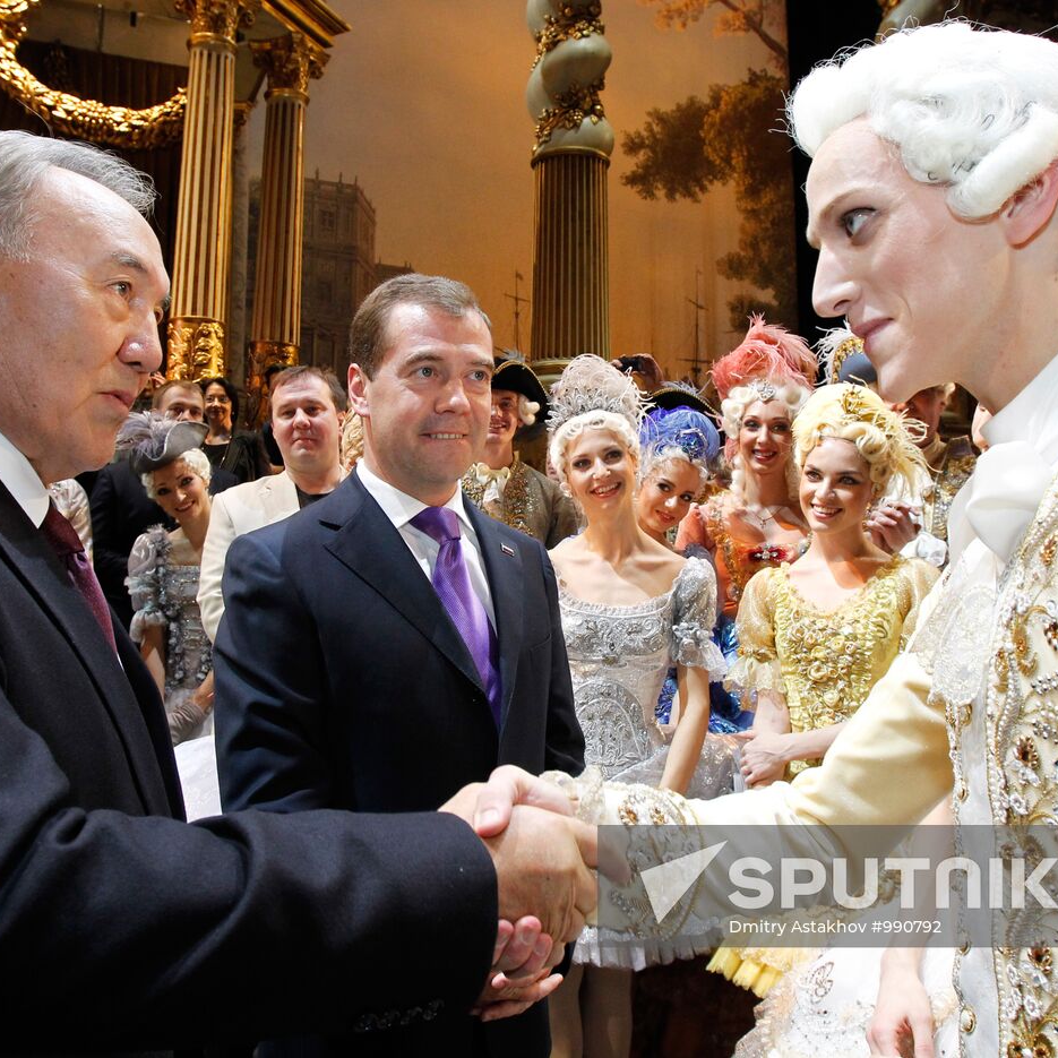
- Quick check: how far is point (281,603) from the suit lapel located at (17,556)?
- ~0.44 m
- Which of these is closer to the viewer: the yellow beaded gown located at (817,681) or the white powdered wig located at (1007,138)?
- the white powdered wig
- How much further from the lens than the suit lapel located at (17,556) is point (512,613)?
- ~0.54 m
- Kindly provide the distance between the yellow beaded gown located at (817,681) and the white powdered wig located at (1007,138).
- ~1.30 m
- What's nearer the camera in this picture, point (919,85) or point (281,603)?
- point (919,85)
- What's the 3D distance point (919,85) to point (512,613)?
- ~0.71 m
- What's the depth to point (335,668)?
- ~1.48 m
